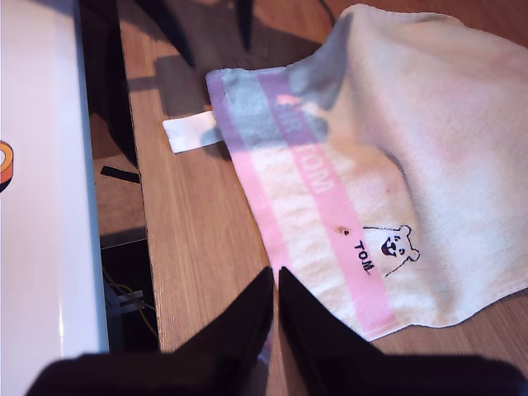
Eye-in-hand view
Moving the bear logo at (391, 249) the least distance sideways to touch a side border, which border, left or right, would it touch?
Right.

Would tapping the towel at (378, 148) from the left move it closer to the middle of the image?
No.

